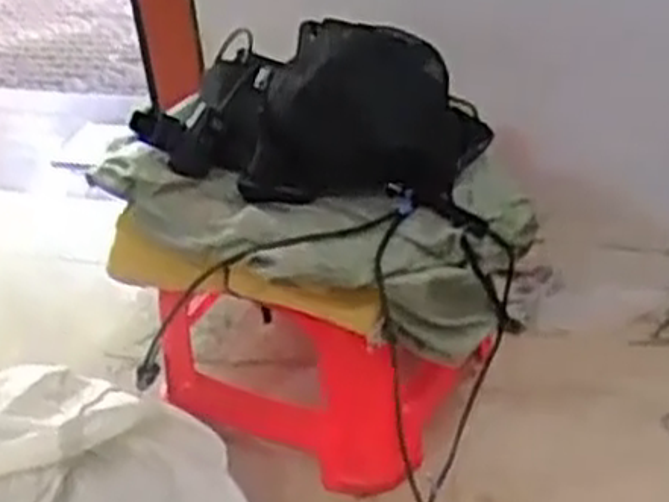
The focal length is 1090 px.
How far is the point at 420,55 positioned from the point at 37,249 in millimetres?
733

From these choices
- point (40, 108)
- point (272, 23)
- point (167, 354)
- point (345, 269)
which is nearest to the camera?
point (345, 269)

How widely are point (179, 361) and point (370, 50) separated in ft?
1.280

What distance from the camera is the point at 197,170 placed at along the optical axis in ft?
3.468

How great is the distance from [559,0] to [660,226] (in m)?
0.579

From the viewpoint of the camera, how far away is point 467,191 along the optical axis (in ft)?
3.347

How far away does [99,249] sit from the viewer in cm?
148.2

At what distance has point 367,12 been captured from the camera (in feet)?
4.371

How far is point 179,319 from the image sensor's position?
3.757 ft

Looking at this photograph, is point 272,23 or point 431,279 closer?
point 431,279

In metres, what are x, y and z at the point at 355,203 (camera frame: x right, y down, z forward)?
(0.019, -0.043, 0.994)

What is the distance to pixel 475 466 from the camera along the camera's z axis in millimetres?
1132

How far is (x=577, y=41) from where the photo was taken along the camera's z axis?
1.308m

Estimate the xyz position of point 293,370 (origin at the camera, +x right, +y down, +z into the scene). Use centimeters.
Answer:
(-4.8, 14.1, 128.4)

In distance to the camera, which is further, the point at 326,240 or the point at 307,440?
the point at 307,440

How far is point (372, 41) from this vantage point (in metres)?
0.987

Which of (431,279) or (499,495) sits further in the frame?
(499,495)

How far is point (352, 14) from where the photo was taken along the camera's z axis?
4.483 feet

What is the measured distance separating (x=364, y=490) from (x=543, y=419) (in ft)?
0.731

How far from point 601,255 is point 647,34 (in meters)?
0.310

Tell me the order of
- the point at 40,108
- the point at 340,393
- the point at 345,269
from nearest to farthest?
the point at 345,269 → the point at 340,393 → the point at 40,108

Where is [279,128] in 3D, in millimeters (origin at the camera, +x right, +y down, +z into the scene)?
(-49, -109, 971)

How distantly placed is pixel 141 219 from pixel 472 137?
0.332m
